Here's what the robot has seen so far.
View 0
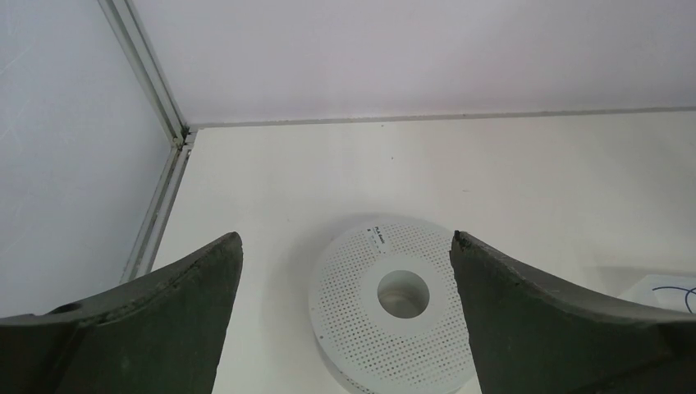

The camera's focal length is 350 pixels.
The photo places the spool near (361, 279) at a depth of 379mm.
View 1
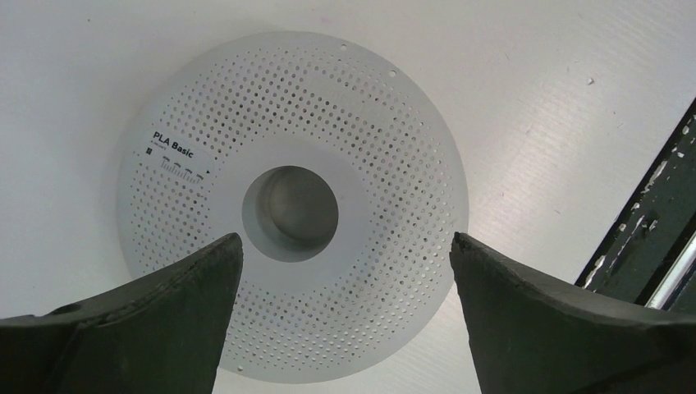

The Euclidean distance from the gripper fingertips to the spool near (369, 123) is 73mm.
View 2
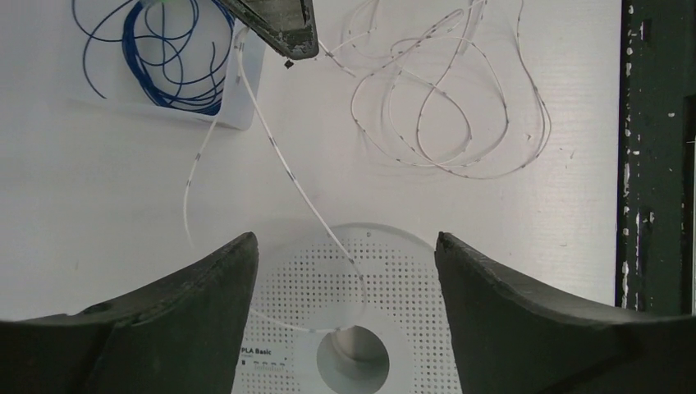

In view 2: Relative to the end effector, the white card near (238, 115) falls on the left.
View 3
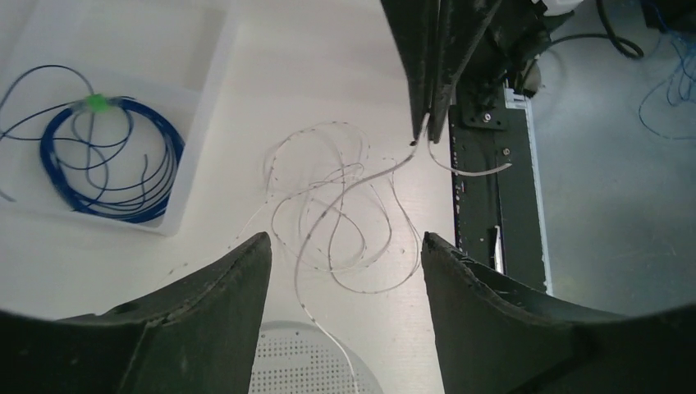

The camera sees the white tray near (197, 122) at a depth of 397mm.
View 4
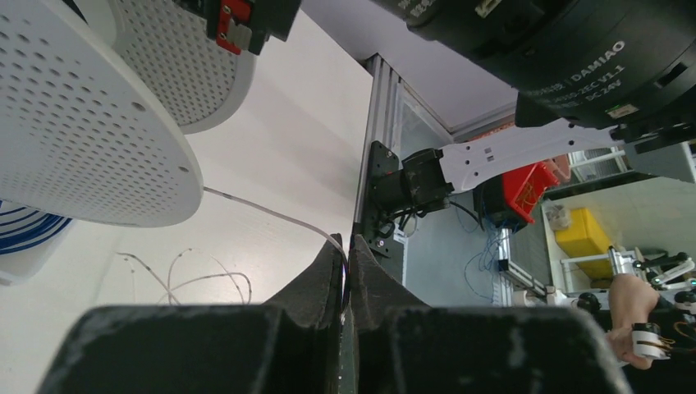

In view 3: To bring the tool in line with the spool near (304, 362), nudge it left.
